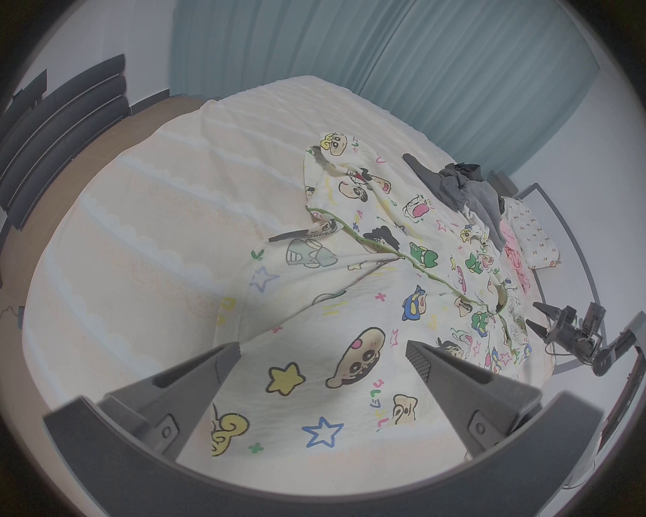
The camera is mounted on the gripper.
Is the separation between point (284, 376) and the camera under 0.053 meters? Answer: No.
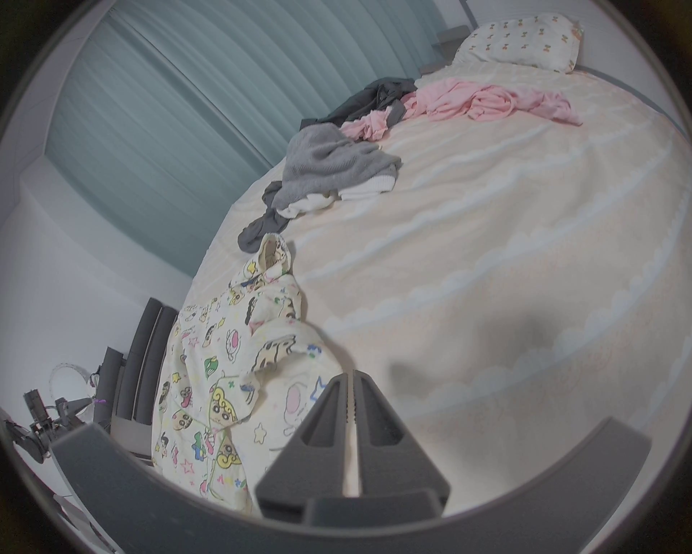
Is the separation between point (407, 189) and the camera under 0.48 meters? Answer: Yes.
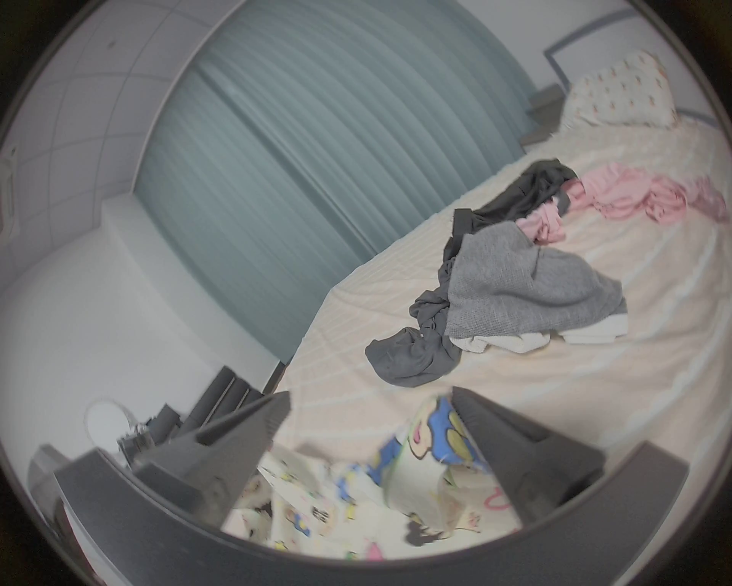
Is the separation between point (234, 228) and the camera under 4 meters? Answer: Yes.
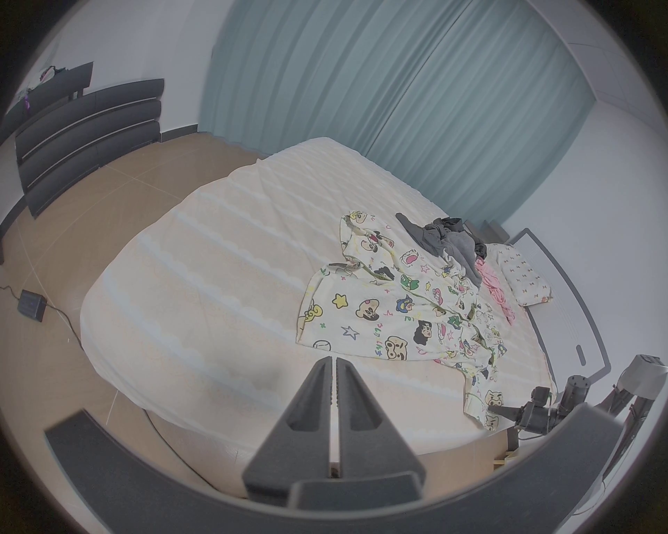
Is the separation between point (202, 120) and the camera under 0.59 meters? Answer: No.
